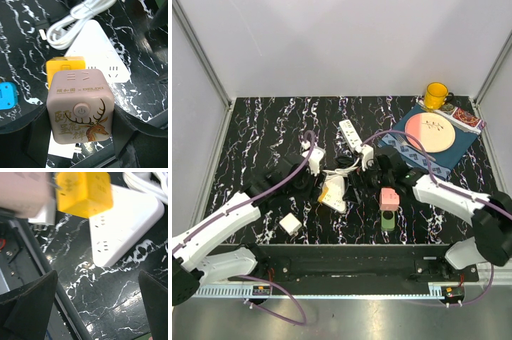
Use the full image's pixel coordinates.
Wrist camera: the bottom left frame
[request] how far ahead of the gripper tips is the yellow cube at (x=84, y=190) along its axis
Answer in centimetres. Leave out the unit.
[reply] 9.2
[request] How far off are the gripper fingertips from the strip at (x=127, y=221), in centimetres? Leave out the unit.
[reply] 9.6
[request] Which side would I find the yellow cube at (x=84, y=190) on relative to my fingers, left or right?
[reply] left
